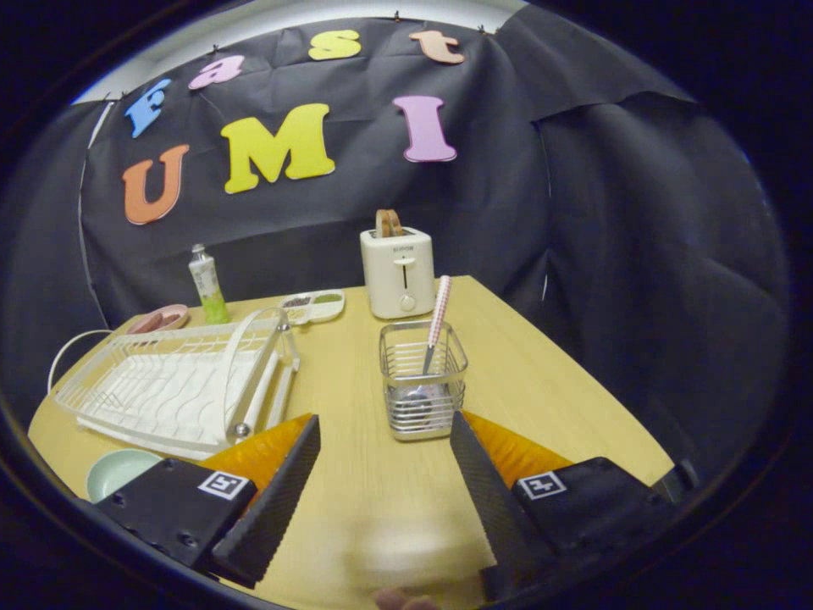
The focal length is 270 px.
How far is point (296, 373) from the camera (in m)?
0.354
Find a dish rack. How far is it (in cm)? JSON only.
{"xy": [168, 390], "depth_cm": 28.2}
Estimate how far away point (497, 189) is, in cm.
73.4
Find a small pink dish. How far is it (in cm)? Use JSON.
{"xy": [168, 316], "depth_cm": 60.2}
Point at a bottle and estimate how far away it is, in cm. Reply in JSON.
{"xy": [202, 265], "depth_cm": 48.4}
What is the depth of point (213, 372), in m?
0.339
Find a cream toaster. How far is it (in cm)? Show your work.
Position in the image: (399, 257)
Opposite edges: (364, 275), (433, 269)
Apparent span = sqrt((433 - 364)^2 + (275 - 269)^2) = 69 px
Actual span: about 12.2 cm
Distance from the camera = focal length * actual span / apparent span = 270 * 12.2 / 69 = 47.7 cm
